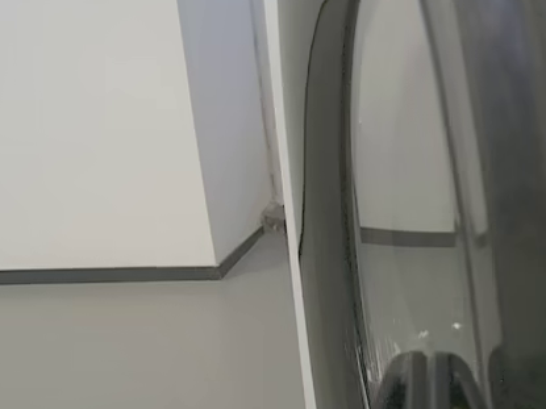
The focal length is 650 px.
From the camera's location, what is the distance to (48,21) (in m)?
1.755

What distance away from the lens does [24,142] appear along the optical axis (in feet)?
6.039

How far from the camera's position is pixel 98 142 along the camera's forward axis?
179.0 centimetres

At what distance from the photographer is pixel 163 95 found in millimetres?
1725
